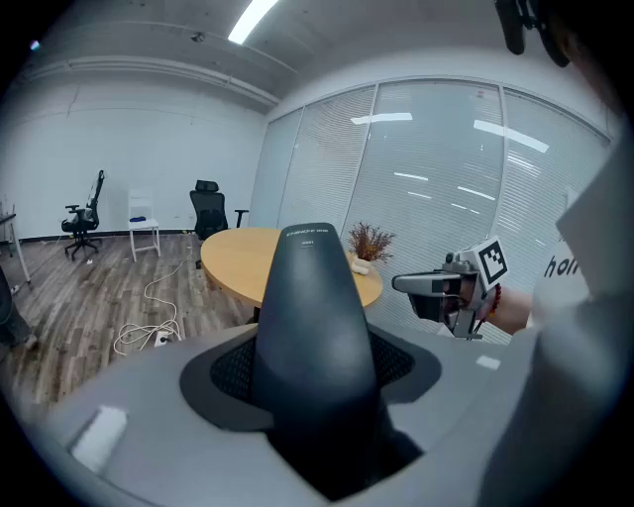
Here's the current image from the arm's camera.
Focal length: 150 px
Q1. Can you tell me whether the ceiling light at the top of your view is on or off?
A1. It is on.

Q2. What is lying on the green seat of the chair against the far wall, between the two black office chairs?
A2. The chair is white, not green; something blue is on it.

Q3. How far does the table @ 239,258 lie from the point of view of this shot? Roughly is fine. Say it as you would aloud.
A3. Two feet.

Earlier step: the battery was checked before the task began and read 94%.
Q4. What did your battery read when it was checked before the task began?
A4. The battery read 94% before the task began.

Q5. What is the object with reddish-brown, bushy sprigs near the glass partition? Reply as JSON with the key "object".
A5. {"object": "dried flower arrangement"}

